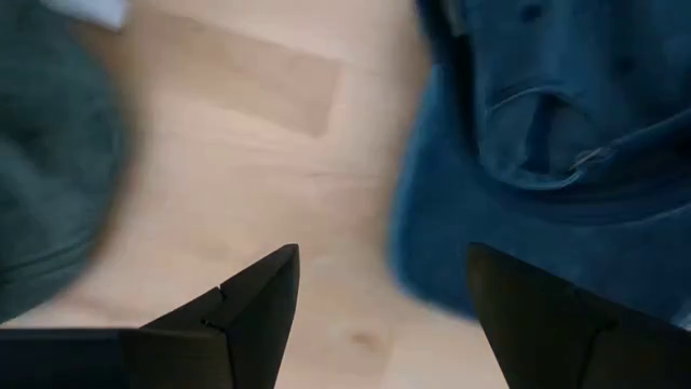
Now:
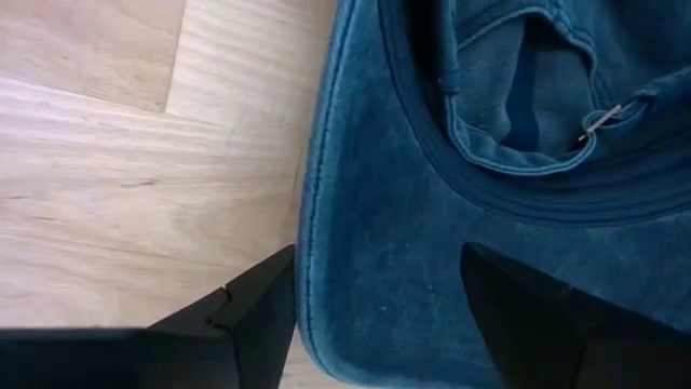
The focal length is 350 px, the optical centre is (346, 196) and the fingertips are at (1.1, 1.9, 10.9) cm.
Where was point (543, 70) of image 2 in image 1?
[558, 120]
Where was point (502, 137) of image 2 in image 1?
[521, 163]
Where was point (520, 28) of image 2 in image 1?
[535, 98]
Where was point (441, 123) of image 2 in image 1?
[475, 156]
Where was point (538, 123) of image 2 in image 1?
[549, 154]
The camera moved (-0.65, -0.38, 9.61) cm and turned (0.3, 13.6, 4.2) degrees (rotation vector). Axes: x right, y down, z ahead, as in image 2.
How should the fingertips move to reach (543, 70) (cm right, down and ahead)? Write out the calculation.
Match in image 1: (558, 120)
Lens distortion: small
With the camera's turn undone = (558, 120) rotated by (-0.3, -13.6, -4.2) degrees = (452, 119)
Parallax in x = 452 − 543 = -91 px
Pixels from centre = 452 − 346 = 106 px
Depth = (focal length × move right − pixels from centre × move ahead) / parallax = (350 × (-0.65) − 106 × 9.61) / (-91) = (-227.5 − 1018.66) / (-91) = -1246.16 / (-91) = 13.7 cm
Right of the camera = (x − centre x) × depth / focal length = (543 − 346) × 13.7 / 350 = 7.7 cm
Down from the camera = (y − centre y) × depth / focal length = (70 − 196) × 13.7 / 350 = -4.9 cm
Offset = (right, down, depth) − fingertips = (7.7, -4.9, 13.7) − (1.1, 1.9, 10.9) = (6.6, -6.8, 2.8) cm
Between the fingers? no
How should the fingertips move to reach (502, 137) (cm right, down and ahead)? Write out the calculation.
Match in image 1: (521, 163)
Lens distortion: small
With the camera's turn undone = (521, 163) rotated by (-0.3, -13.6, -4.2) degrees = (424, 159)
Parallax in x = 424 − 502 = -78 px
Pixels from centre = 424 − 346 = 78 px
Depth = (focal length × move right − pixels from centre × move ahead) / parallax = (350 × (-0.65) − 78 × 9.61) / (-78) = (-227.5 − 749.58) / (-78) = -977.08 / (-78) = 12.5 cm
Right of the camera = (x − centre x) × depth / focal length = (502 − 346) × 12.5 / 350 = 5.6 cm
Down from the camera = (y − centre y) × depth / focal length = (137 − 196) × 12.5 / 350 = -2.1 cm
Offset = (right, down, depth) − fingertips = (5.6, -2.1, 12.5) − (1.1, 1.9, 10.9) = (4.5, -4.0, 1.6) cm
Between the fingers? no
